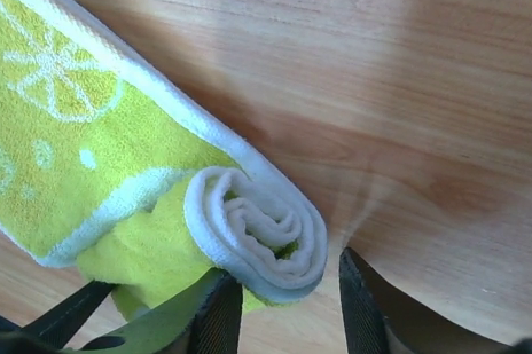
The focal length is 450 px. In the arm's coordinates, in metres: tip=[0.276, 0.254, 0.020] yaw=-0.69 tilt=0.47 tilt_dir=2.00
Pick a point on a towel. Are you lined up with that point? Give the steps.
Towel: at (65, 138)
Spot straight below the gripper: (293, 259)
Offset right in the picture ≈ -0.082 m
Offset up in the picture ≈ 0.031 m
Picture right, in the arm's axes = (cos(yaw), sin(yaw)) = (cos(-0.69), sin(-0.69)) = (0.771, -0.637)
Picture up, in the arm's axes = (-sin(yaw), cos(yaw)) = (0.637, 0.771)
Move = offset right × picture right + offset up × picture up = -0.082 × (0.771, -0.637) + 0.031 × (0.637, 0.771) = (-0.043, 0.076) m
Goal = tip + move = (0.276, 0.254) + (-0.043, 0.076) = (0.233, 0.330) m
Distance to move = √((-0.043)² + 0.076²) = 0.087 m
Lined up (within 0.02 m)? 0.087 ≥ 0.02, so no
